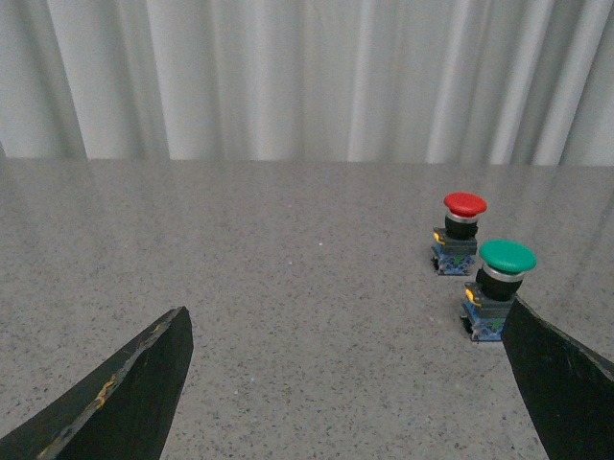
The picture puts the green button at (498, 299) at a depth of 29 cm.
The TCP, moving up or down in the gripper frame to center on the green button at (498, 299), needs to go 11 cm down.
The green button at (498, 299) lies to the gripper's right.
